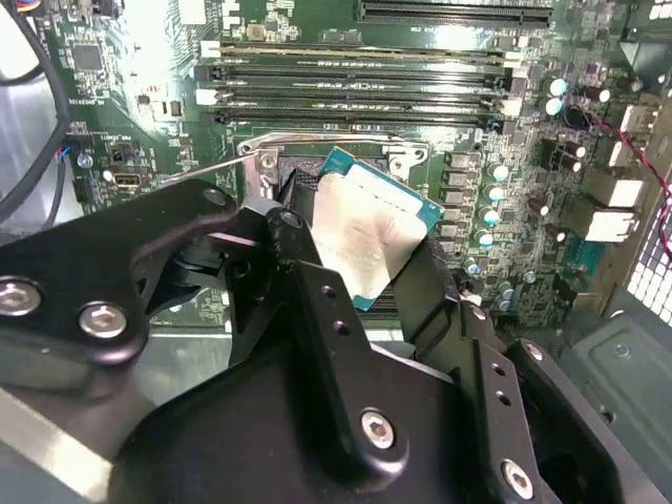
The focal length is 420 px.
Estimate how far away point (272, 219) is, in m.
0.114
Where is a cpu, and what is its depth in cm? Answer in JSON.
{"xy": [370, 234], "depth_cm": 15.1}
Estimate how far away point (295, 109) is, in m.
0.217
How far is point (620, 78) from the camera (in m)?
0.214
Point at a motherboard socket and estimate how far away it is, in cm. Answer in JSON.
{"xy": [306, 179], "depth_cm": 14.4}
